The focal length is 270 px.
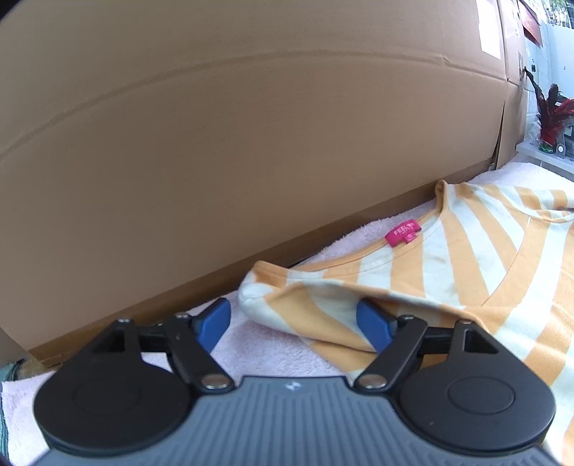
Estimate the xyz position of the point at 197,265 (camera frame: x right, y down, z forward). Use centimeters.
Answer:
(-7.2, 2.1, 18.6)

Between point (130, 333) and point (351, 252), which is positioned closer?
point (130, 333)

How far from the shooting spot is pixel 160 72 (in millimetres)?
111

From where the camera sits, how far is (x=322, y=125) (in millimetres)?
180

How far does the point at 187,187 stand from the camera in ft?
0.51

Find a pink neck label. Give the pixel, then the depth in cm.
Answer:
(402, 233), 21.9 cm

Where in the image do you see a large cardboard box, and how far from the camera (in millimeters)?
(233, 125), 150 millimeters

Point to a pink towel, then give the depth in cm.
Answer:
(273,351), 15.6 cm

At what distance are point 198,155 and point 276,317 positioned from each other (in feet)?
0.35

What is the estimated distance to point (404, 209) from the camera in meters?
0.28

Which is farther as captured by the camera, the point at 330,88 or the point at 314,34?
the point at 330,88

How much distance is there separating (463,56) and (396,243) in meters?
0.24

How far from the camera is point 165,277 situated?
17.5 centimetres

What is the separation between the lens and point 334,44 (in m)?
0.15

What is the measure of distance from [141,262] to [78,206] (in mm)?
59

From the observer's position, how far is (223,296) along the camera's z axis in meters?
0.21

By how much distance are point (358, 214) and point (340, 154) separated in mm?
68

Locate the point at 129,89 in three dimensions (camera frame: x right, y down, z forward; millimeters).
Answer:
(-89, -80, 106)

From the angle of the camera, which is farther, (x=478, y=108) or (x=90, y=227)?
(x=478, y=108)

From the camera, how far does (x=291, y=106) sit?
161 mm

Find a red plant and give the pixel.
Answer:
(551, 115)
